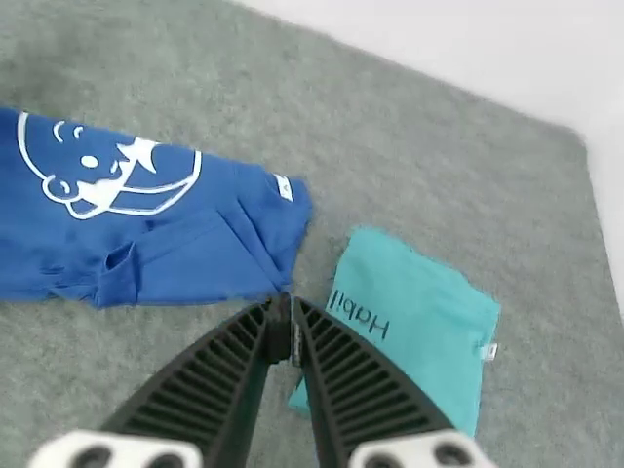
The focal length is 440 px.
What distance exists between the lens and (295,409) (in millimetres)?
339

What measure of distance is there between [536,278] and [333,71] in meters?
0.323

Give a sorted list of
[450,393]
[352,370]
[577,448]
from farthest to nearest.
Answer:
[577,448] → [450,393] → [352,370]

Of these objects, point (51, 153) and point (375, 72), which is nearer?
point (51, 153)

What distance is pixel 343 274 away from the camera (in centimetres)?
37.6

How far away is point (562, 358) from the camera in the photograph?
17.95 inches

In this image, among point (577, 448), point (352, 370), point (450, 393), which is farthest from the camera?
point (577, 448)

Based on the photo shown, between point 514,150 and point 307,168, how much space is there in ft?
0.955

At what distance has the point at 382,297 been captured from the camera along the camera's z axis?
0.382 metres

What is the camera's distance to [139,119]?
1.266ft

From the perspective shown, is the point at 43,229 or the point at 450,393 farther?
the point at 450,393

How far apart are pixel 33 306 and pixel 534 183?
1.758ft

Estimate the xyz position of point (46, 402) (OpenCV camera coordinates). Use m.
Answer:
(-0.178, 0.108, 0.284)

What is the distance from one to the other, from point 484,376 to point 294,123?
30.7 cm

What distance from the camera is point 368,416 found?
0.085 meters

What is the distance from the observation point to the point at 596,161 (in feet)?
1.988

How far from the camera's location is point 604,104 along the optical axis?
1.906 ft

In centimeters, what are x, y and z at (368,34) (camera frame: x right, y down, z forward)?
(5.4, -23.2, 51.2)

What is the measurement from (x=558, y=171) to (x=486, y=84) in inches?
5.81

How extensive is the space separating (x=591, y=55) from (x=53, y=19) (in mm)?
570

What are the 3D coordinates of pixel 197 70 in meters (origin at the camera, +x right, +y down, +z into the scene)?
(-0.121, -0.159, 0.429)

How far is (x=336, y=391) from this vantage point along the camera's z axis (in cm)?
9.3

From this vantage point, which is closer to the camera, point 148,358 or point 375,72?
point 148,358
